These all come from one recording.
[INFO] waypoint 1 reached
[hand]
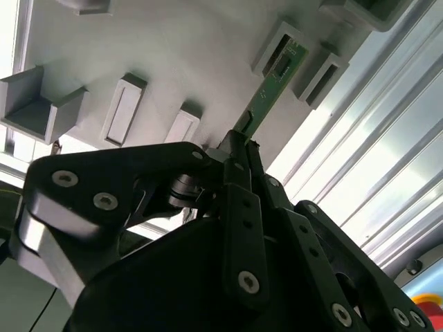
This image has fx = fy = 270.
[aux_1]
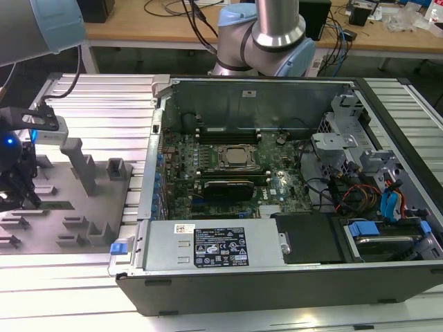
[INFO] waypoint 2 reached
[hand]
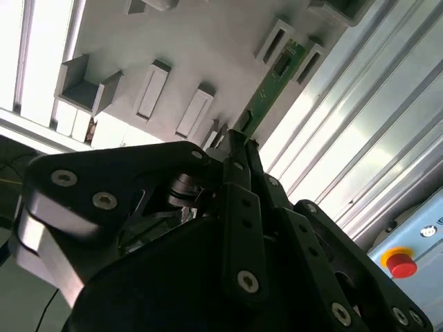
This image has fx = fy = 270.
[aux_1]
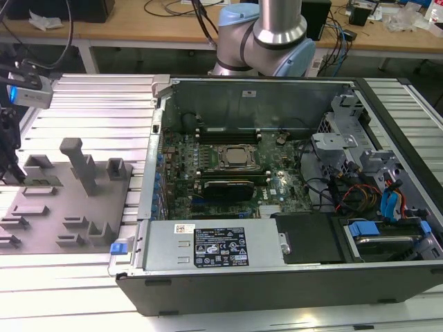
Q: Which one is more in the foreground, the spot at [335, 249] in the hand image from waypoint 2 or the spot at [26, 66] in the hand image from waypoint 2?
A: The spot at [335, 249] in the hand image from waypoint 2.
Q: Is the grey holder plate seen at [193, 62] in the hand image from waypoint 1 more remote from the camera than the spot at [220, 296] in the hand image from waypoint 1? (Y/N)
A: Y.
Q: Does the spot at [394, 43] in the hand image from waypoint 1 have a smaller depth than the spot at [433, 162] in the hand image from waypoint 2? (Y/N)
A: Y.
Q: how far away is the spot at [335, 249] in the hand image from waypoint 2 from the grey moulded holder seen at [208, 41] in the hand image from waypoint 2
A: Around 20.9 centimetres.
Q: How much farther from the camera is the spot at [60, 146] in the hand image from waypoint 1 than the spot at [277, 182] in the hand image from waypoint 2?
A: 12.1 centimetres.
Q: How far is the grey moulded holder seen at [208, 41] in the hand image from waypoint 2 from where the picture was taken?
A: Around 24.6 centimetres.
